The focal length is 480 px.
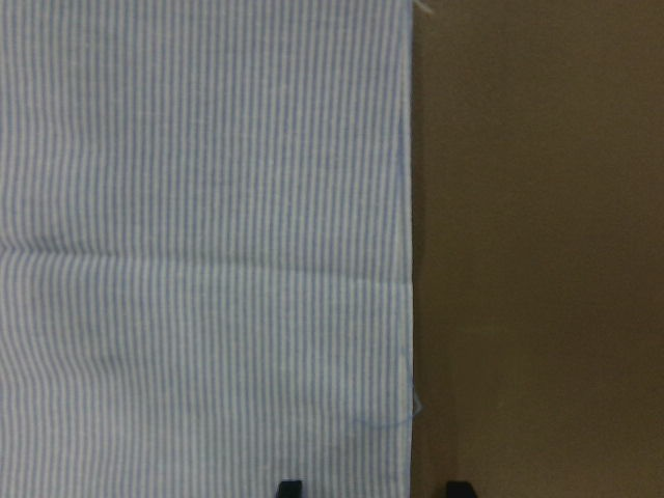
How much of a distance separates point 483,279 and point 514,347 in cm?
2.3

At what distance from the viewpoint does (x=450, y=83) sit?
0.455ft

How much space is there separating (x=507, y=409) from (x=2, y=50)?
0.603 ft

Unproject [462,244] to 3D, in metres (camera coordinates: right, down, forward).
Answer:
(0.039, -0.001, 0.144)

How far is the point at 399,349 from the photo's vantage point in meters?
0.147

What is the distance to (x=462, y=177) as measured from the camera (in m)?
0.142

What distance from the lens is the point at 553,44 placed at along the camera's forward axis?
0.453 feet

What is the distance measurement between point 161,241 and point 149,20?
0.206 ft

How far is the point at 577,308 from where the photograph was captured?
0.147 m

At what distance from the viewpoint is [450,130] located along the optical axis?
5.52 inches

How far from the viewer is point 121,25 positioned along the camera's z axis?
0.135 metres

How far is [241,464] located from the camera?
0.489 feet

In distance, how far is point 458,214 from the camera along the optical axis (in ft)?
0.469

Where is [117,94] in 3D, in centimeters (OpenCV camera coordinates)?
(-6.2, -4.4, 13.7)

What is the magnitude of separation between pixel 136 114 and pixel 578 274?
0.139 meters

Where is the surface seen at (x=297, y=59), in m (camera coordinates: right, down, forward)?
(-0.010, -0.053, 0.136)

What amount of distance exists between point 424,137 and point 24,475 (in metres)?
0.162

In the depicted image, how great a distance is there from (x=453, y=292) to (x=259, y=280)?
0.192 feet
